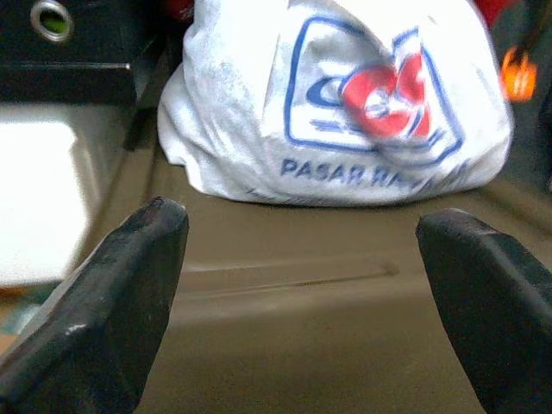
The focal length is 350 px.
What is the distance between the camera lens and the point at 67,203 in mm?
325

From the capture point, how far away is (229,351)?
7.57 inches

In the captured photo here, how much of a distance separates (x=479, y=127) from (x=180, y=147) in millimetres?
278

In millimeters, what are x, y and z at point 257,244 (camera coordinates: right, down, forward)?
(-12, 30, 256)

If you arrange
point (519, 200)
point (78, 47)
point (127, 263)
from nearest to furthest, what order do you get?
point (127, 263) < point (78, 47) < point (519, 200)

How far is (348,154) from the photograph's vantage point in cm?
28.0

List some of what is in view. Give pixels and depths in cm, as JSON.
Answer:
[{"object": "knotted white plastic bag", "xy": [346, 113], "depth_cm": 27.4}]

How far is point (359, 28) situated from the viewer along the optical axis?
0.814 ft

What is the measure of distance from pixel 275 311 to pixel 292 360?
3.4 cm

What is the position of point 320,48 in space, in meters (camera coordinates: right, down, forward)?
(0.035, -0.116, 0.260)

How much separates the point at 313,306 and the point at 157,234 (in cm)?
14.6

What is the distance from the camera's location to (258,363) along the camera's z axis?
0.653 ft

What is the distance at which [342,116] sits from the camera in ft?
0.901

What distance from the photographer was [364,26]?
242 mm

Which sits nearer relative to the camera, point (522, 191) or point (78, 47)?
point (78, 47)

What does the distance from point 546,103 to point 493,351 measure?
854 millimetres

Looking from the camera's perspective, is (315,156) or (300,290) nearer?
(300,290)

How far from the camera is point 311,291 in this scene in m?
0.206
